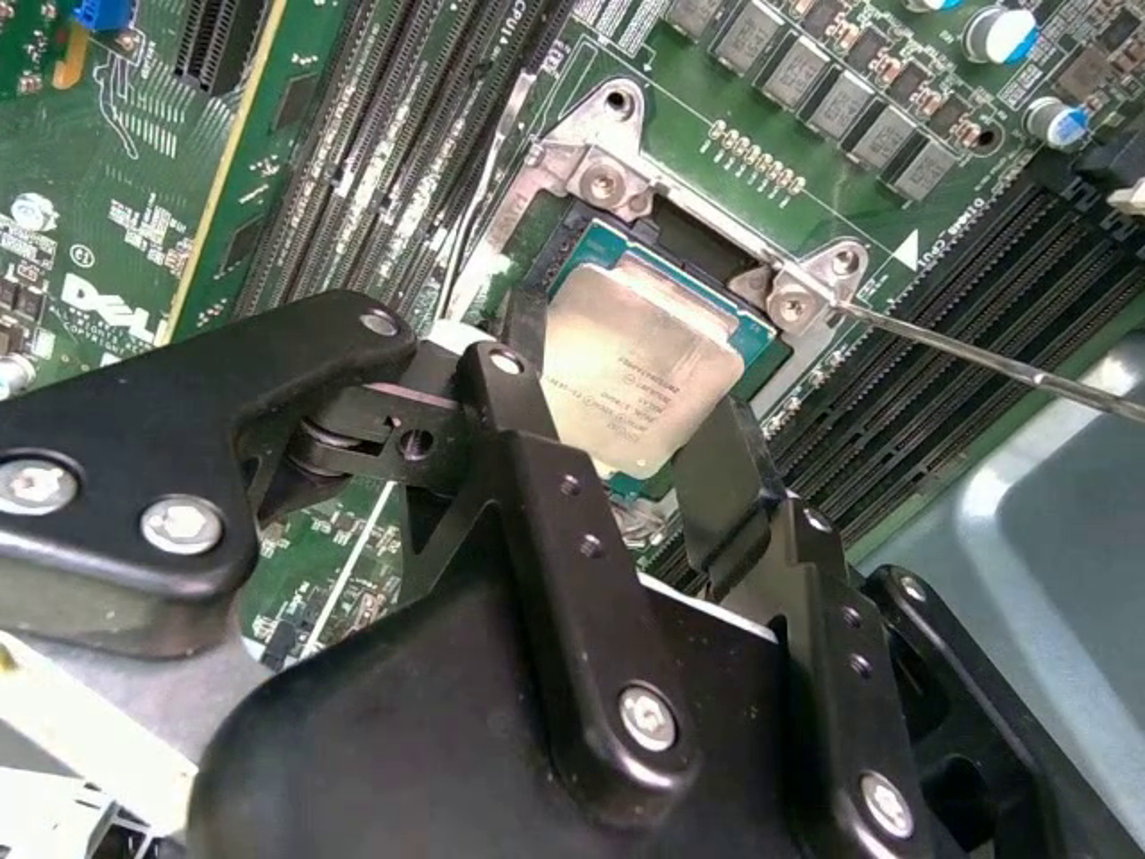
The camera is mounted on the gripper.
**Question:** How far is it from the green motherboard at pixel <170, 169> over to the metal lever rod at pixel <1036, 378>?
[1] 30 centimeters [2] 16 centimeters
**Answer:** 2

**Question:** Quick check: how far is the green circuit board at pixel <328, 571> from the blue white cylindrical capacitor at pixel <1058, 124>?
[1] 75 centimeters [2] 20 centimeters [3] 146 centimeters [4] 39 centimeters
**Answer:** 2

